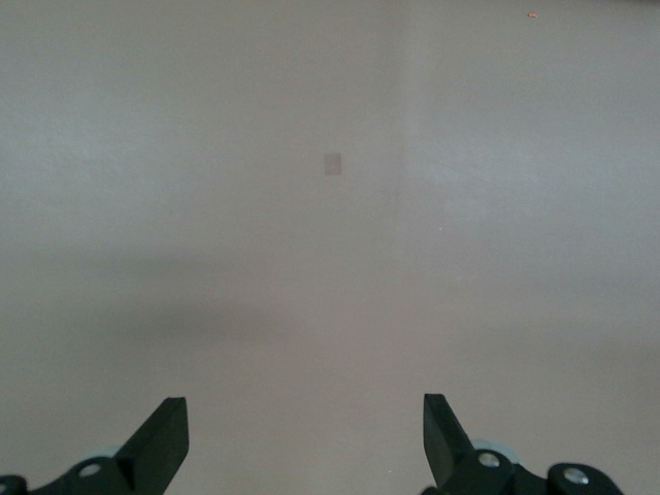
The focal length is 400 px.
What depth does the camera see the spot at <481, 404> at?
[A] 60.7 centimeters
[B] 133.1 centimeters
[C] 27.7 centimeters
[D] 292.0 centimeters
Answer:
A
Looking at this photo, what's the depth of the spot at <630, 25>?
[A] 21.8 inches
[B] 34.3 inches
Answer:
A
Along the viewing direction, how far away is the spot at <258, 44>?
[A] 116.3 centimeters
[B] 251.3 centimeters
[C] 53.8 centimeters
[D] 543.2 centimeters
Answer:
C
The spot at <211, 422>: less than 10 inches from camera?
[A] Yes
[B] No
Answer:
B
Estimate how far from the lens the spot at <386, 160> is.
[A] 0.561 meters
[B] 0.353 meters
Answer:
A
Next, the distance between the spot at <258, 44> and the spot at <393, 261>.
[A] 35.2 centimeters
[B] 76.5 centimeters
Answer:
A
